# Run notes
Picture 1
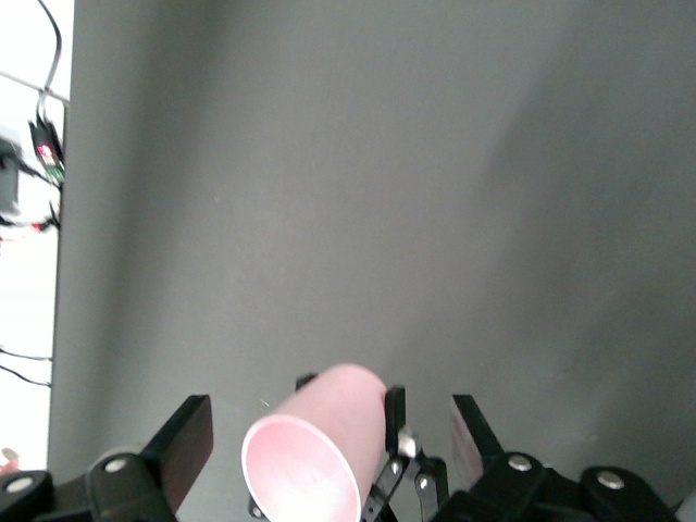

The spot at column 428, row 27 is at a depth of 49.7 centimetres.
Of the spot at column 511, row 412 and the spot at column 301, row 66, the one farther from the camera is the spot at column 511, row 412.
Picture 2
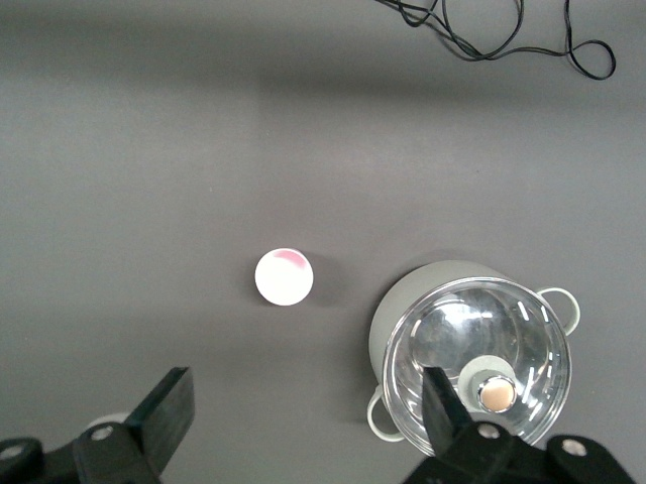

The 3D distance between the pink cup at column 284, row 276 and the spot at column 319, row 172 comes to 16.7 centimetres.
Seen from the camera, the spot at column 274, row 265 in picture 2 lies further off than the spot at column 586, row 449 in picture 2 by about 45.1 centimetres.
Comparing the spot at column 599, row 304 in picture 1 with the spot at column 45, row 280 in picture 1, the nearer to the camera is the spot at column 599, row 304 in picture 1.
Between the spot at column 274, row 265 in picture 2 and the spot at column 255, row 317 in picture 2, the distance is 11.1 centimetres.
